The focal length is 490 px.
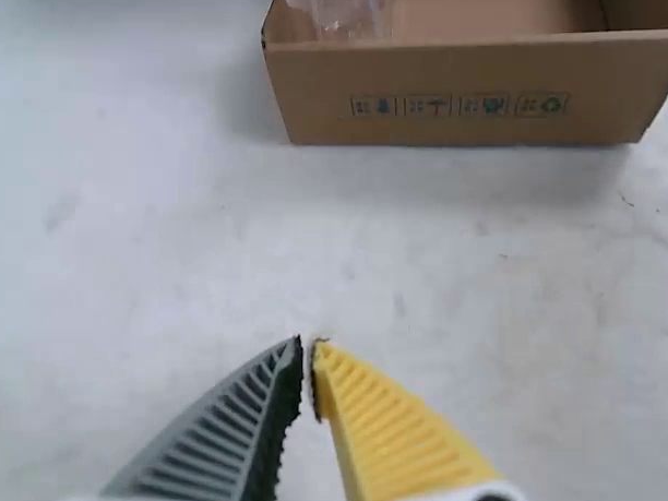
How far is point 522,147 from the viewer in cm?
23.6

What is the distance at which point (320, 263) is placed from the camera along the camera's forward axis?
0.219 meters

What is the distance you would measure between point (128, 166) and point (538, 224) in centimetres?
20.9

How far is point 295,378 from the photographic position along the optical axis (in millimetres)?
122

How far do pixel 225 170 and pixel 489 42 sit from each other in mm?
139

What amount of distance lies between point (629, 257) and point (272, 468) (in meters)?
0.167

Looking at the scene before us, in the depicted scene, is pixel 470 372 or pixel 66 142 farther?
pixel 66 142

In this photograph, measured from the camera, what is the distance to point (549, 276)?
0.196m

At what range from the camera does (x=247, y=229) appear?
0.235 m

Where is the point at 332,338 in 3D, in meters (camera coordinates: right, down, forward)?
(-0.001, 0.035, 0.195)

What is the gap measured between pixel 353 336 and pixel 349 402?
0.290 ft

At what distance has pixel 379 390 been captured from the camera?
110mm

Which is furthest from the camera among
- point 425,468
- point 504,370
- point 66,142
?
point 66,142

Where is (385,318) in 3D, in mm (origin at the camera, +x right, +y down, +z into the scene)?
(21, 27, 197)

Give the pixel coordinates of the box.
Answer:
(468, 81)

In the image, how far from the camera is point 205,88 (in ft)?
0.966

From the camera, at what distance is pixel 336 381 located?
0.115m

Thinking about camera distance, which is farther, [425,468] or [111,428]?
[111,428]
